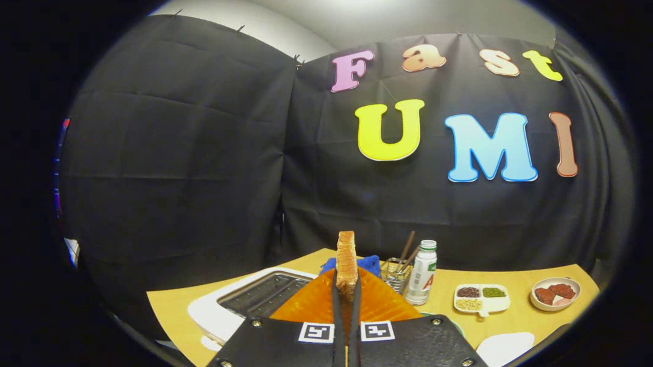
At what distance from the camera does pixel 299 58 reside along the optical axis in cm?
125.4

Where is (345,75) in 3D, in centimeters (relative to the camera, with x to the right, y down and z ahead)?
(9.0, -70.5, 97.0)

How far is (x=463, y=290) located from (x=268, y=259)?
102.0 centimetres

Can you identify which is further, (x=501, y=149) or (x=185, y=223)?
(x=185, y=223)

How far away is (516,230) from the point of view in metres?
0.441

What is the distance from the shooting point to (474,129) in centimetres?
56.6

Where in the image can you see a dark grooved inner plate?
[263, 296]

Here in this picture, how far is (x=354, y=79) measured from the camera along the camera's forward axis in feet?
3.052

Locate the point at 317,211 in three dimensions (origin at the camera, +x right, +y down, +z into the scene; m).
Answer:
(-0.046, 0.160, 0.990)

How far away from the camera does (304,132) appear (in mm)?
1080

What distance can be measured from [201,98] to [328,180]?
0.790 m

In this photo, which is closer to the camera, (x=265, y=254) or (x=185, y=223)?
(x=185, y=223)

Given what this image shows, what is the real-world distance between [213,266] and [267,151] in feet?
2.499

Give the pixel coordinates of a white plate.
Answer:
(504, 349)

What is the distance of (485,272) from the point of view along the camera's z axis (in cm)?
44.7

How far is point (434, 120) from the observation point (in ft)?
2.205

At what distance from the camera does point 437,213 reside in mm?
644

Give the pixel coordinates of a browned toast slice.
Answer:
[346, 260]

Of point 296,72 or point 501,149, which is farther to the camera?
point 296,72

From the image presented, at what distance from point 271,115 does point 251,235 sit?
777 millimetres
